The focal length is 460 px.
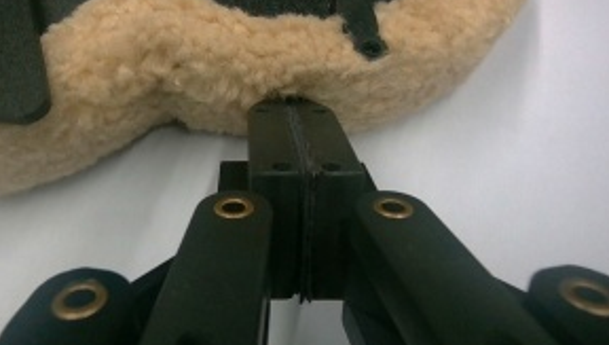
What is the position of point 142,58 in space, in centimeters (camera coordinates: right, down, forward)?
(-3.3, -2.3, 9.0)

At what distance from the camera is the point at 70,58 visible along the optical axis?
3.67 inches

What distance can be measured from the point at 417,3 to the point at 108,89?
71 mm

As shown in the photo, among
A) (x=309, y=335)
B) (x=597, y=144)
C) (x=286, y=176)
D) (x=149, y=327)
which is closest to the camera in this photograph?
(x=149, y=327)

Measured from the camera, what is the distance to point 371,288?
0.07m

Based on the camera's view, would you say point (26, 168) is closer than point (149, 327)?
No

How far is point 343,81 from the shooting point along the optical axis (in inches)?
3.82

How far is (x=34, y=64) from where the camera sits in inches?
3.73

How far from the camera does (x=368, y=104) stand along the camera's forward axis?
104 millimetres

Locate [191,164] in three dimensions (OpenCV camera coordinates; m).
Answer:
(-0.026, -0.002, 0.105)

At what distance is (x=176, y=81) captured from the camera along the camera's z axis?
91mm

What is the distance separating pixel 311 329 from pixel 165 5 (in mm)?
73

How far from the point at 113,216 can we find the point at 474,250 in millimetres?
83

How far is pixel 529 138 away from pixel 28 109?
0.389ft

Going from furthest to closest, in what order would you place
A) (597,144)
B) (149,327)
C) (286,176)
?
1. (597,144)
2. (286,176)
3. (149,327)

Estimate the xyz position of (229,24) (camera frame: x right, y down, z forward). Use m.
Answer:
(-0.016, -0.031, 0.092)

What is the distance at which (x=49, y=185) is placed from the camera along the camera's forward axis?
10.7cm

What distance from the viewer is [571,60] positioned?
0.13 meters

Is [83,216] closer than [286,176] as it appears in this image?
No

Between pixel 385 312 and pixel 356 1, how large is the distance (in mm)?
67

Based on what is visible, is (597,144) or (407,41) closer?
(407,41)

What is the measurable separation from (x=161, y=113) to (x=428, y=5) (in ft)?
0.21

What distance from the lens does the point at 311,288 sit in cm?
8.3
